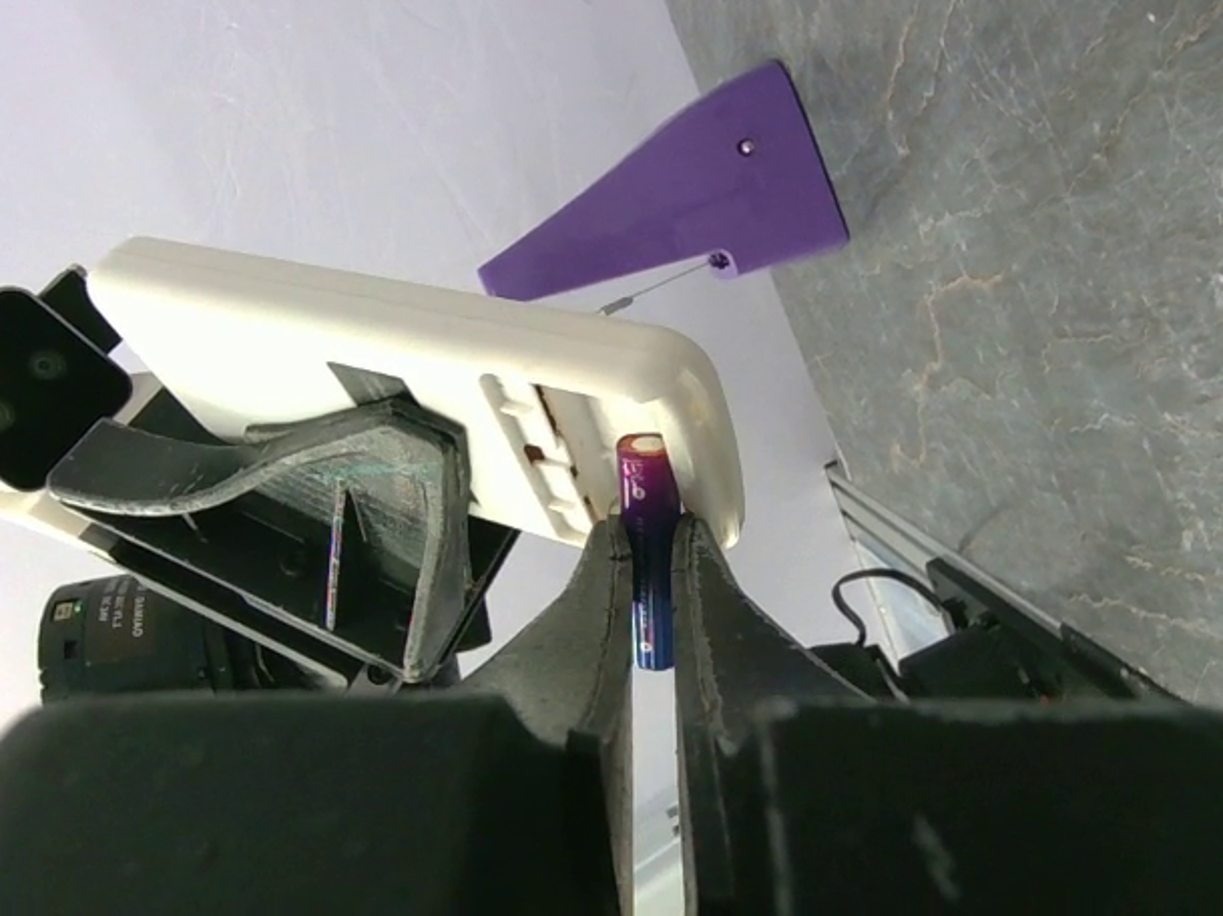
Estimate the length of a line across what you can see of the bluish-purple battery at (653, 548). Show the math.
Actual size ~ 4.0 cm
Opposite edges: (646, 433), (661, 670)
Size in pixels = sqrt((661 - 646)**2 + (670 - 433)**2) = 237 px
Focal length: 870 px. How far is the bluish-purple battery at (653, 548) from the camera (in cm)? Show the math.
Depth = focal length * actual size / size in pixels = 870 * 4.0 / 237 = 14.7 cm
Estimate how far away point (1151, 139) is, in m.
0.24
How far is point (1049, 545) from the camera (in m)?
0.41
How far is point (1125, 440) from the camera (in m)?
0.31
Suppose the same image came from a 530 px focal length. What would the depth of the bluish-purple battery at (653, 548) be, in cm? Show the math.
Depth = focal length * actual size / size in pixels = 530 * 4.0 / 237 = 8.9 cm
